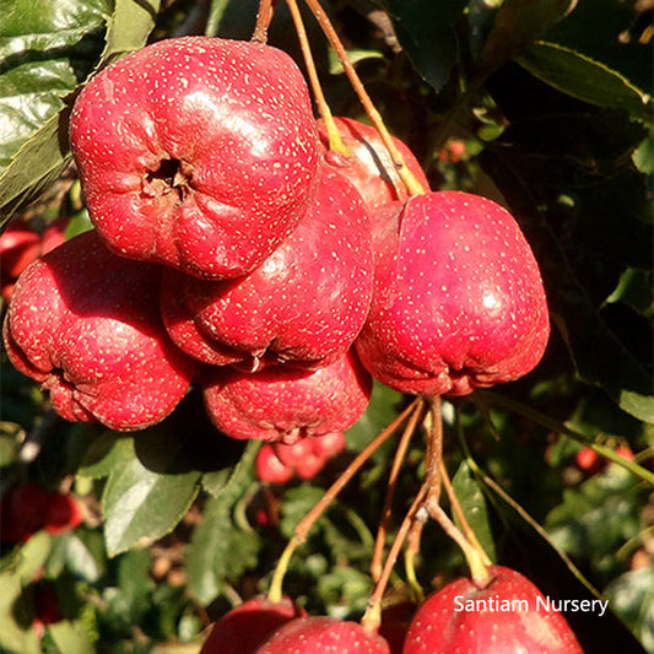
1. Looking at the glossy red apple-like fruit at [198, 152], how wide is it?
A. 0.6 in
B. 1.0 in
B
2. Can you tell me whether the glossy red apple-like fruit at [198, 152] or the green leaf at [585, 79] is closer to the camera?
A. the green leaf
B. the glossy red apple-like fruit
B
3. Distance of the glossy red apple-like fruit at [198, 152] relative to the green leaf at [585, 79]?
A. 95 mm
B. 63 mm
B
